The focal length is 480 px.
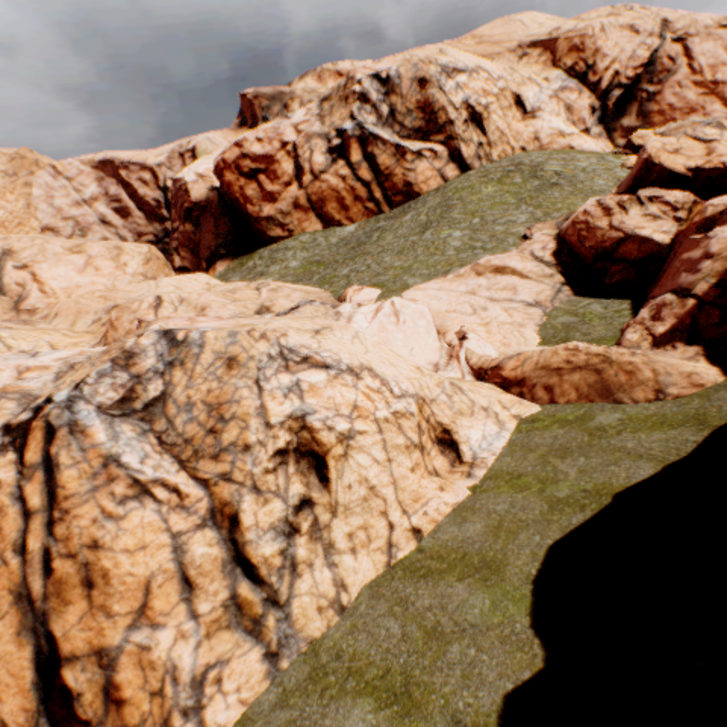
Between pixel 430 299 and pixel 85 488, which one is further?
pixel 430 299

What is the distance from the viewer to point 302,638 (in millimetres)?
10661

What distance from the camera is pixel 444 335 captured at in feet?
67.8

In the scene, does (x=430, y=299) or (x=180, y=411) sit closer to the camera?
(x=180, y=411)

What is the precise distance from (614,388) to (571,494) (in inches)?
182

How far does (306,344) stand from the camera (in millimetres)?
13021

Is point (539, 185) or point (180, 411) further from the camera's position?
point (539, 185)

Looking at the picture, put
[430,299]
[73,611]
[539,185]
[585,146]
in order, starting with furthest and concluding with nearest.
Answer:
[585,146] > [539,185] > [430,299] > [73,611]

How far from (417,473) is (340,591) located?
352 cm

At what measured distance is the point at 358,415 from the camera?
12.4m

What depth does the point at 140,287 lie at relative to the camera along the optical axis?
35869mm

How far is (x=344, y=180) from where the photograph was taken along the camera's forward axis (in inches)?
1941

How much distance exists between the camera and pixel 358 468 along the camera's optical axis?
475 inches

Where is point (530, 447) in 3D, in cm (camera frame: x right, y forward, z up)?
(500, 1402, -249)

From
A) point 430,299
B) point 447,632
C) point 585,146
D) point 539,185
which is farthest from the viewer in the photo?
point 585,146

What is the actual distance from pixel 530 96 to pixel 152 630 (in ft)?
208

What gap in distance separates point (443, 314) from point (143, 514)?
15582mm

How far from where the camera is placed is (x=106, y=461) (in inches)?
430

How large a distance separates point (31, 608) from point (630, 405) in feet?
51.7

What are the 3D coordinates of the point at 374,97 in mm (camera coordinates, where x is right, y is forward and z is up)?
(1349, 49441, 26938)

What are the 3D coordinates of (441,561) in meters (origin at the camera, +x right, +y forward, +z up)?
(1.87, 11.25, -4.65)

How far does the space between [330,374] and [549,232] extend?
2025 cm

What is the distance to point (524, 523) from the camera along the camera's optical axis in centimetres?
1129
